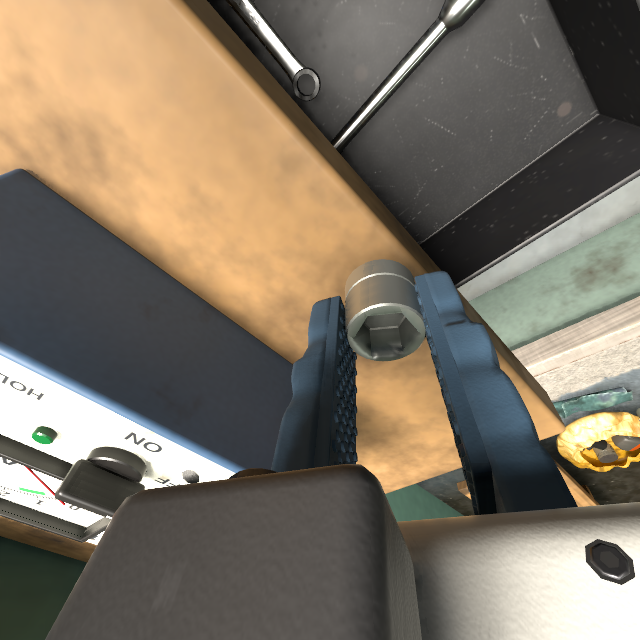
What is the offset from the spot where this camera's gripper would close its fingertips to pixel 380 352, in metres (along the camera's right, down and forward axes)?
(0.010, 0.013, -0.009)

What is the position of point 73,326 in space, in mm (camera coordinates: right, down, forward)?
(-94, 2, 134)

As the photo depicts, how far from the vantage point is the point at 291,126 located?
0.459 feet

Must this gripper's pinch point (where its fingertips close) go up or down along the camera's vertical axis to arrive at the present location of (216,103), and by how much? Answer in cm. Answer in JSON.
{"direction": "up", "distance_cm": 8.2}

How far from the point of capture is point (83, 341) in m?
0.13

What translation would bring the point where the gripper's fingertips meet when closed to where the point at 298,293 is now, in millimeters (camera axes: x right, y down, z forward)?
(-23, -13, 53)

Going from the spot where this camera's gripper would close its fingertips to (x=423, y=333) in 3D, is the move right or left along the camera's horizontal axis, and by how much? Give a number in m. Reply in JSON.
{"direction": "right", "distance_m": 0.023}

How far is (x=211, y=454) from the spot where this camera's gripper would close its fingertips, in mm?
82

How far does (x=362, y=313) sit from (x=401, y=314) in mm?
24

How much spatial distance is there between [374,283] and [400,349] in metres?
0.03

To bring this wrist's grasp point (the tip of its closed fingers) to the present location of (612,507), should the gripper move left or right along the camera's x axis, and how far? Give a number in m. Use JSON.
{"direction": "right", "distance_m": 0.025}

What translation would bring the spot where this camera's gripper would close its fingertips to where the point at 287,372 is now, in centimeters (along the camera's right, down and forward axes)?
(-3.1, 3.3, 7.7)

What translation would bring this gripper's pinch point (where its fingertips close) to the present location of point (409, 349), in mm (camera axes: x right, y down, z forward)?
(20, 11, -13)

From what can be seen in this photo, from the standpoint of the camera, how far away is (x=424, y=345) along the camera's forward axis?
0.679 feet

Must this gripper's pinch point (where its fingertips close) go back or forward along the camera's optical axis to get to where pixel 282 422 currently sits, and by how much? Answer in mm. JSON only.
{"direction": "back", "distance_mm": 49}

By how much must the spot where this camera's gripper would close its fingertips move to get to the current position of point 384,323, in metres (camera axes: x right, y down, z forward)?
(0.013, 0.002, -0.002)

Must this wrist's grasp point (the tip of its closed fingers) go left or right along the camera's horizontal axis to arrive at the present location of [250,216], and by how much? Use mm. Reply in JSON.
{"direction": "left", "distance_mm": 44}

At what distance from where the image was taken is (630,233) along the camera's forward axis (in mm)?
1003

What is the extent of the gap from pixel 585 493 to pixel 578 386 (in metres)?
0.31

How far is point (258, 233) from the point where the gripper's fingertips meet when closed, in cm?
6.6
